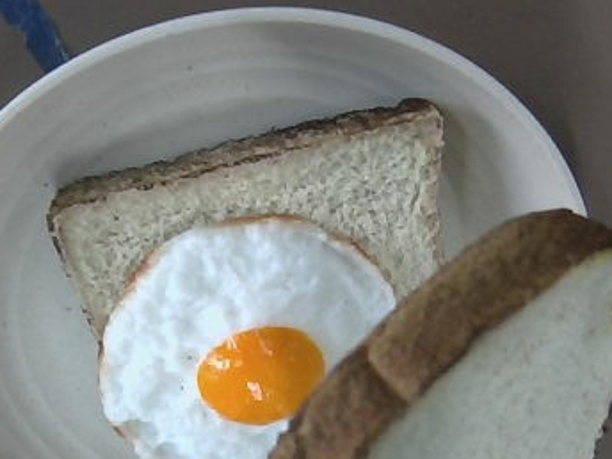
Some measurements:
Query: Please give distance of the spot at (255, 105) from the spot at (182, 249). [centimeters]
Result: Looks like 4.3 cm.
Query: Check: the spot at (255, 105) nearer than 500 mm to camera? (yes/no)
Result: Yes
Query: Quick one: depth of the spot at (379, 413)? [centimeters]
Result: Around 13.3 cm.
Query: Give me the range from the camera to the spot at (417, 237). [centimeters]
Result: I'd estimate 23.5 cm.
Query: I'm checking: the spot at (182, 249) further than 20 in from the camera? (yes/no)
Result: No
